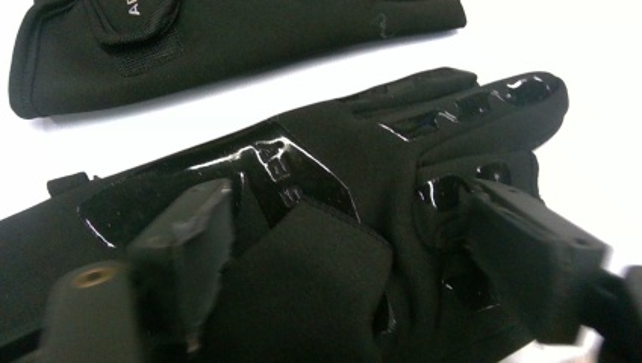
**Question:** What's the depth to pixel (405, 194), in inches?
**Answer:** The z-distance from the camera to pixel (405, 194) is 3.9 in.

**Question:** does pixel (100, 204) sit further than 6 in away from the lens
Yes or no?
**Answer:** no

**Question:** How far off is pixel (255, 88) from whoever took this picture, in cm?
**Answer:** The z-distance from the camera to pixel (255, 88) is 13.6 cm.

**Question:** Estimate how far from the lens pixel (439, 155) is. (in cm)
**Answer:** The distance from the camera to pixel (439, 155) is 10.9 cm.

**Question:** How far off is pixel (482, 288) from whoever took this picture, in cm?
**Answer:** The range from the camera to pixel (482, 288) is 9.1 cm.

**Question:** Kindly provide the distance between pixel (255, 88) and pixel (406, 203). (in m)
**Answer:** The Euclidean distance from pixel (255, 88) to pixel (406, 203) measures 0.079 m.

